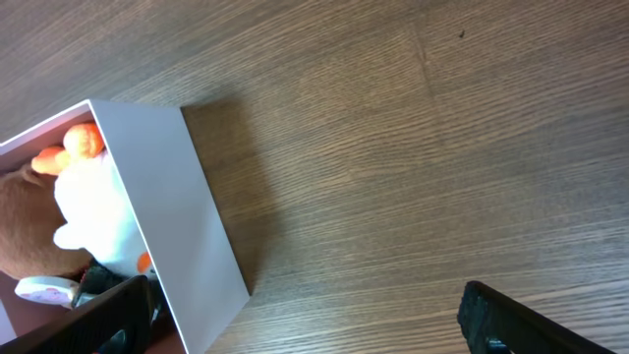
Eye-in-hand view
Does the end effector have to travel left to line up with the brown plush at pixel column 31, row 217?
Yes.

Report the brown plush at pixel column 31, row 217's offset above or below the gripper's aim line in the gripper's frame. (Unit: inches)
2.7 in down.

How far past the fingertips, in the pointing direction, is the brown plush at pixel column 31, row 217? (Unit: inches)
Approximately 5.8 in.

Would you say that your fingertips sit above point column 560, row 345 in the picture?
Yes.

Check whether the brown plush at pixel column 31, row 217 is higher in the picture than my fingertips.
Yes.

